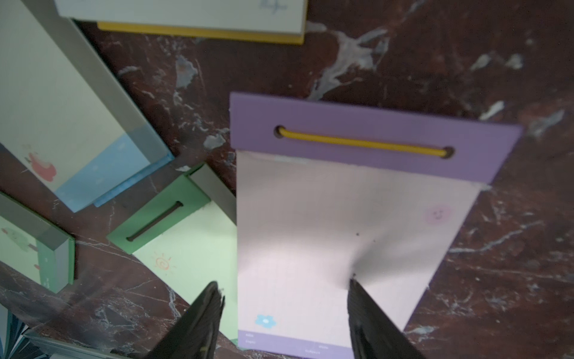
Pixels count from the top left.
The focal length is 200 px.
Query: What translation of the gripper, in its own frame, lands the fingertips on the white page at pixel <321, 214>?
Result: 1.6 centimetres to the right; 3.6 centimetres up; 0.8 centimetres forward.
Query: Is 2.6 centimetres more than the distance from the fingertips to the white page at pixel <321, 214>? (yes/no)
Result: No.
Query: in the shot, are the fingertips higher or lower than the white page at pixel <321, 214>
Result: Lower.
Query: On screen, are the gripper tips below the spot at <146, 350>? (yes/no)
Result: No.
